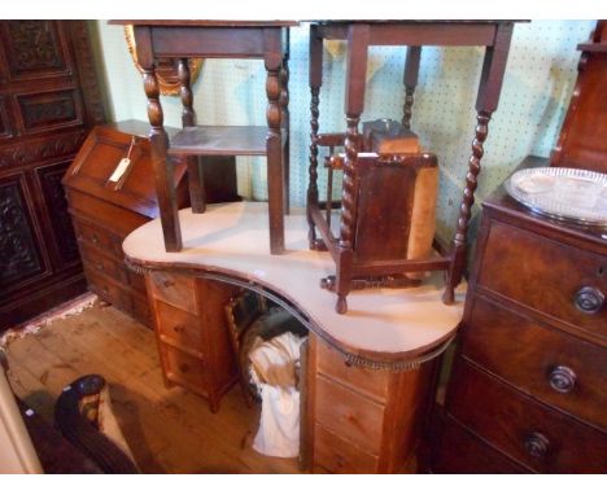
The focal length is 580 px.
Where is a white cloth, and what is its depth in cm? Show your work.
Position in the image: (278, 395)
Endpoints: (276, 337), (279, 456)
Span in the image = sqrt((279 - 276)^2 + (456 - 337)^2) = 119 px
Physical span ≈ 41.1 cm
Distance from the camera = focal length * physical span / span in the image = 580 * 41.1 / 119 = 200.3 cm
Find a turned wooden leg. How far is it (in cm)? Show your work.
Position in the image: (350, 160)
Endpoints: (343, 312), (358, 25)
Span in the image = sqrt((358 - 343)^2 + (312 - 25)^2) = 287 px
Physical span ≈ 67.1 cm
Distance from the camera = focal length * physical span / span in the image = 580 * 67.1 / 287 = 135.6 cm
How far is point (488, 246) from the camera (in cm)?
143.2
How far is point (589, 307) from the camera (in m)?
1.311
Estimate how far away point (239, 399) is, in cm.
228.4
